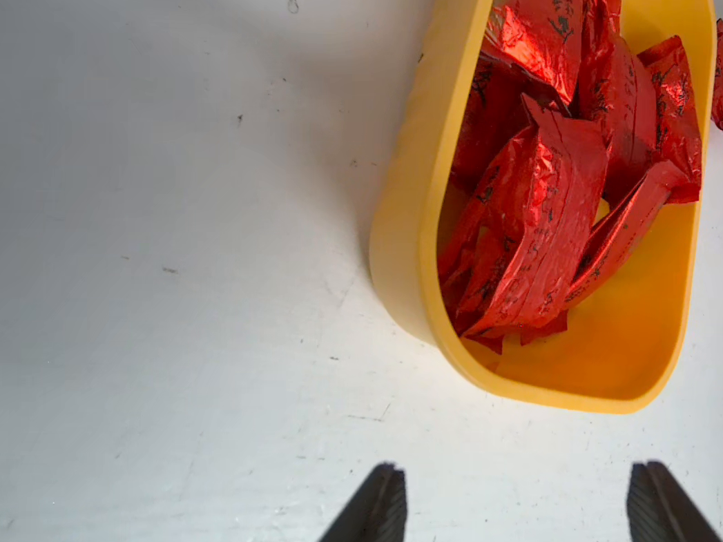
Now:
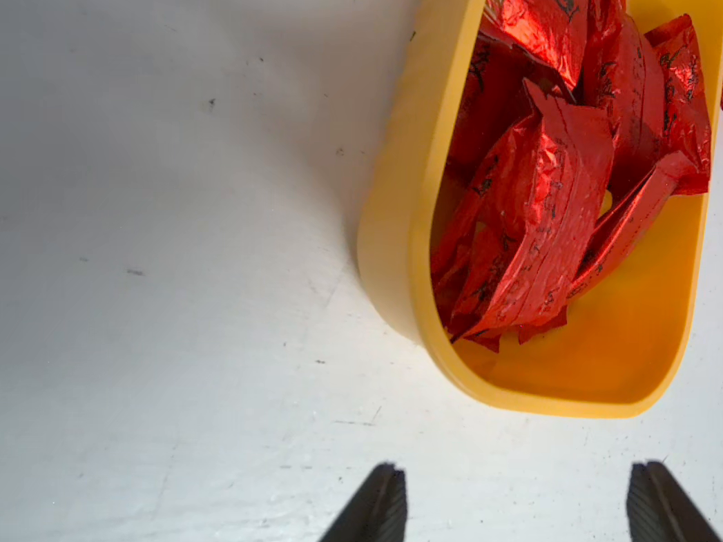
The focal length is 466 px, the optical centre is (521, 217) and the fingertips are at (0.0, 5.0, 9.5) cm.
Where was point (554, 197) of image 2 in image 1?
[550, 201]
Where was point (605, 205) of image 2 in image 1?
[600, 213]
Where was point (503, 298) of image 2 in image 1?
[504, 296]
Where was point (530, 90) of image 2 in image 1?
[528, 104]
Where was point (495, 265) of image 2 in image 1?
[496, 265]
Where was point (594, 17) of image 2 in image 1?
[588, 39]
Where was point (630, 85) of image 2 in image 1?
[622, 101]
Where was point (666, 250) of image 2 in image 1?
[661, 256]
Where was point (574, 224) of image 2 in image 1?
[570, 228]
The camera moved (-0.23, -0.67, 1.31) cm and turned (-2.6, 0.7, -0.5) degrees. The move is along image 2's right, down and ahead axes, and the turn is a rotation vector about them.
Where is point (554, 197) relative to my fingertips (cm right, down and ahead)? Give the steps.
Match in image 1: (550, 201)
Lens distortion: small
Without the rotation = (550, 201) rotated by (2.6, -0.7, 0.5) degrees = (545, 180)
Parallax in y = 180 - 197 = -17 px
Pixels from centre = 180 - 217 = -37 px
Depth = (focal length * move down - pixels from centre * move ahead) / parallax = (466 * (-0.67) - (-37) * 1.31) / (-17) = (-312.22 - (-48.47)) / (-17) = -263.75 / (-17) = 15.5 cm
Right of the camera = (x - centre x) * depth / focal length = (554 - 521) * 15.5 / 466 = 1.1 cm
Down from the camera = (y - centre y) * depth / focal length = (197 - 217) * 15.5 / 466 = -0.7 cm
Offset = (right, down, depth) - fingertips = (1.1, -0.7, 15.5) - (0.0, 5.0, 9.5) = (1.1, -5.7, 6.0) cm
Between the fingers? no
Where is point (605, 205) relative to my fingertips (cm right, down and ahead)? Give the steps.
Match in image 1: (600, 213)
Lens distortion: small, but non-square pixels can throw off triangulation
Estimated depth ~ 22.5 cm
Right of the camera = (x - centre x) * depth / focal length = (605 - 521) * 22.5 / 466 = 4.1 cm
Down from the camera = (y - centre y) * depth / focal length = (205 - 217) * 22.5 / 466 = -0.6 cm
Offset = (right, down, depth) - fingertips = (4.1, -0.6, 22.5) - (0.0, 5.0, 9.5) = (4.1, -5.6, 13.0) cm
Between the fingers? no
